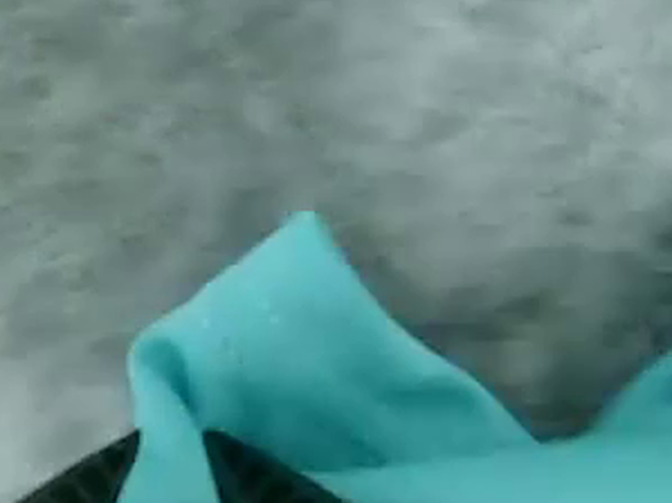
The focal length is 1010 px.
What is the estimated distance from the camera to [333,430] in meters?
0.13

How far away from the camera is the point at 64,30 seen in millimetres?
123

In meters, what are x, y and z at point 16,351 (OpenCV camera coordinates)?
(-0.042, 0.013, 0.131)

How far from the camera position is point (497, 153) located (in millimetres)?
125

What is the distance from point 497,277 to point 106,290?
1.96 inches

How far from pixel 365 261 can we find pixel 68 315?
39 mm

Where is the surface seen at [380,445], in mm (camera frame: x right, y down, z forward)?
(6, 25, 128)

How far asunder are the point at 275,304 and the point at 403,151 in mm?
24

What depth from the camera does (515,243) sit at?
0.419 feet

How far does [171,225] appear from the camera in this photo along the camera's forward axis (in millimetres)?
128

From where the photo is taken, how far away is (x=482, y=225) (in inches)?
5.01

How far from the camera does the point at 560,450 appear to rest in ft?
0.40

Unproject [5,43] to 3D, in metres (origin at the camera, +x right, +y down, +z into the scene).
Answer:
(-0.041, -0.026, 0.123)

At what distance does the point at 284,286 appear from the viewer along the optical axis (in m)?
0.12

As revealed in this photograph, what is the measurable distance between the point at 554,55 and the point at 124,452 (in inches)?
2.77

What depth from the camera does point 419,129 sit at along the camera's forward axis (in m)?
0.12

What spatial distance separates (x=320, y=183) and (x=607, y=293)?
3.8 cm
